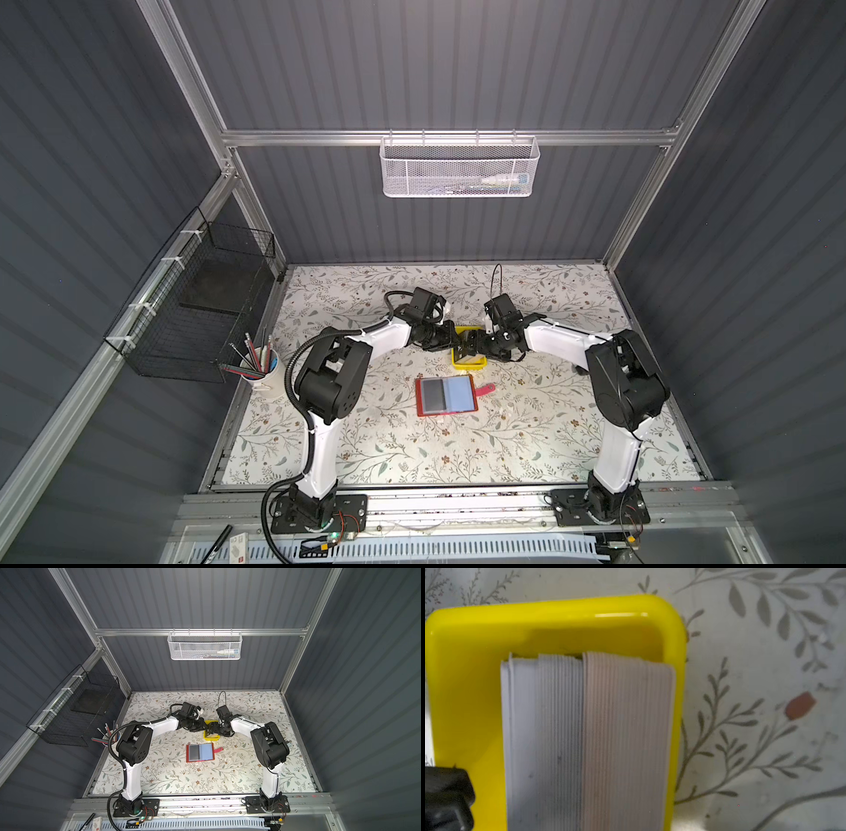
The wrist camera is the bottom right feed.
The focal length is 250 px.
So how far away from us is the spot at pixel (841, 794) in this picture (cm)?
9.2 cm
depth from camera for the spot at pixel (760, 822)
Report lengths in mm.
100 mm
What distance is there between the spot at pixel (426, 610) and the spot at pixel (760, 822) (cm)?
20.0 cm
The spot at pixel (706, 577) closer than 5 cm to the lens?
No
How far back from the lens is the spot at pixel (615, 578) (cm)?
10.5 cm
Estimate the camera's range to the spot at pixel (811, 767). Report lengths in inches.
3.7 in
